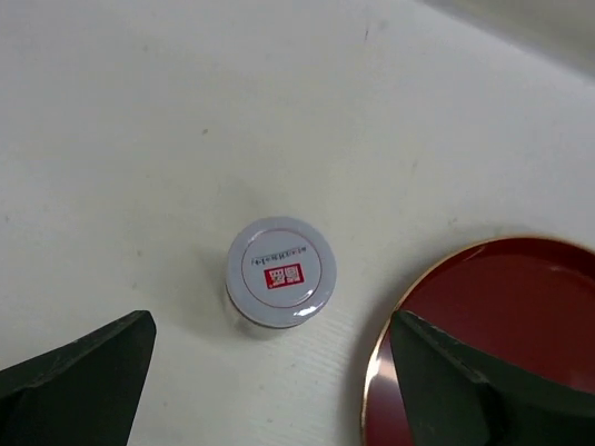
Is the round red tray at pixel (x=541, y=303) sitting left or right of the fingertips?

right

What forward distance along the approach axis separates the fingertips from the pale lid at pixel (x=281, y=273) (m)?

around 0.069 m

How far past the fingertips, in the pointing direction, is the round red tray at pixel (x=541, y=303) (m)?

around 0.128 m

L/R offset to the pale lid at pixel (x=281, y=273) from the tips (m)?

0.004 m to the right

